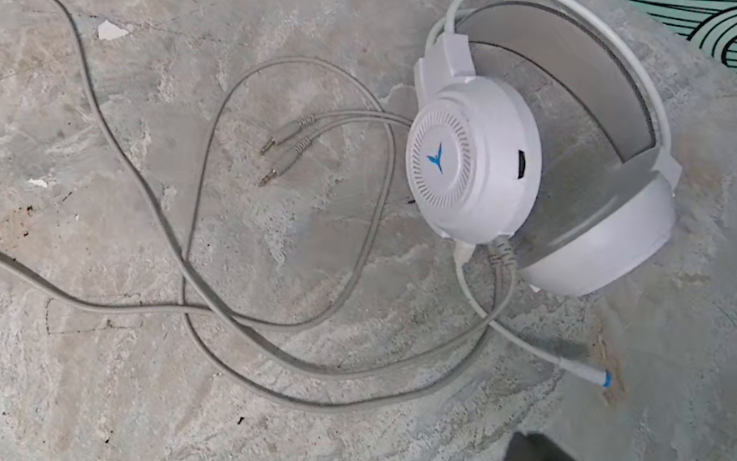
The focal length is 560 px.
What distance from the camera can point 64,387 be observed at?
0.298 m

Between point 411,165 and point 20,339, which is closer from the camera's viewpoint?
point 20,339

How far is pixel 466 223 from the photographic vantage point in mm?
366

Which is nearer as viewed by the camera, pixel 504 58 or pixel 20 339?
pixel 20 339

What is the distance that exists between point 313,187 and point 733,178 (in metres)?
0.365

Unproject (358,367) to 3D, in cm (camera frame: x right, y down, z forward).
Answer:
(-1.0, 7.8, 37.7)

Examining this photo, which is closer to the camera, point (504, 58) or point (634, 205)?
point (634, 205)

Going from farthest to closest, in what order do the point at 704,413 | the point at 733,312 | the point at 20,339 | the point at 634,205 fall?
the point at 733,312 → the point at 704,413 → the point at 634,205 → the point at 20,339

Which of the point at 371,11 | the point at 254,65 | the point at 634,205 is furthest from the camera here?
the point at 371,11

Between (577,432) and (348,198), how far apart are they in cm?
20.2

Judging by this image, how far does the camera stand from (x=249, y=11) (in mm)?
400

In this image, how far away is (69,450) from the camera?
294mm

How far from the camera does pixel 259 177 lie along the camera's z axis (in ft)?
1.232

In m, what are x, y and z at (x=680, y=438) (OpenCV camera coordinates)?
(0.197, 0.125, 0.465)

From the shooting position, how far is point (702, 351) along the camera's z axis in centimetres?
49.2

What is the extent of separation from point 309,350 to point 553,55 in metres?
0.309

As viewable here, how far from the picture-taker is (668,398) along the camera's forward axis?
1.540 ft

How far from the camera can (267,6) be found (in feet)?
1.336

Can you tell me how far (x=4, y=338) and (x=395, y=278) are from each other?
0.247 m

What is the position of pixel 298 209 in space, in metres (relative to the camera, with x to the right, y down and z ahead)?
(-0.048, -0.014, 0.382)

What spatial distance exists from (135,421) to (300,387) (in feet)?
0.327

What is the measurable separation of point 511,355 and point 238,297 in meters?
0.188

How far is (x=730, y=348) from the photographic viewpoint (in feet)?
1.651
